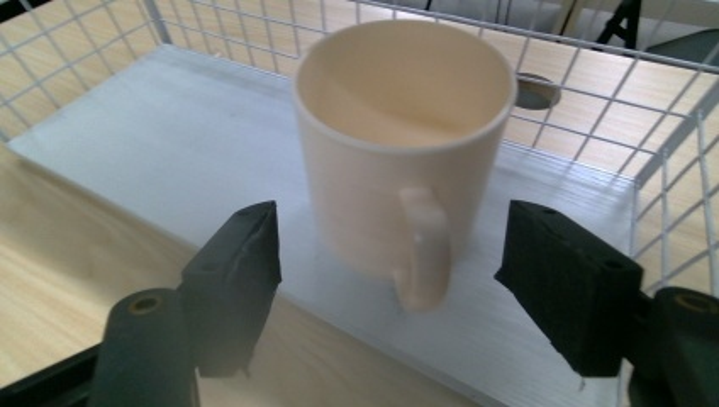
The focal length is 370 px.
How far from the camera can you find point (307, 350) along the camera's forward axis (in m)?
0.179

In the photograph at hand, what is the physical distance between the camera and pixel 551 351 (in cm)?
15.8

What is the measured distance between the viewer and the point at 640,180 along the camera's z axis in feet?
0.704

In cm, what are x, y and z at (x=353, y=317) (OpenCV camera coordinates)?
(-0.2, 5.3, 17.1)

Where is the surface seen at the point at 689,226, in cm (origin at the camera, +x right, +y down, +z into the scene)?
(19.2, 1.4, 21.2)

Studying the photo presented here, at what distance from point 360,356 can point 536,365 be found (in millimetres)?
78

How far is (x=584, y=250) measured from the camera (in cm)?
7.6

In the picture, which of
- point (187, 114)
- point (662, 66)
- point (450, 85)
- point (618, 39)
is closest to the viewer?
point (450, 85)

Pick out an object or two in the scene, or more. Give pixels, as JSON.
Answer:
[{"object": "cream mug", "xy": [407, 144]}]

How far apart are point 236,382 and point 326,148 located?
0.122 m

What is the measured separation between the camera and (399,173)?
11.8 centimetres

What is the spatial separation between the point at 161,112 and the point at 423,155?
240 millimetres

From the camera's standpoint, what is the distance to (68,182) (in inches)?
9.45

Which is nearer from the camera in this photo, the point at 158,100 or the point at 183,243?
the point at 183,243

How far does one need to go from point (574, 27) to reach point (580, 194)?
1257mm

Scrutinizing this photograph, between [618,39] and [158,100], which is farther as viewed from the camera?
[618,39]

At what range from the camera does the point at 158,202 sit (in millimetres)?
220

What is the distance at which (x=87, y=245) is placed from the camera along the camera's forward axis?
22.3cm
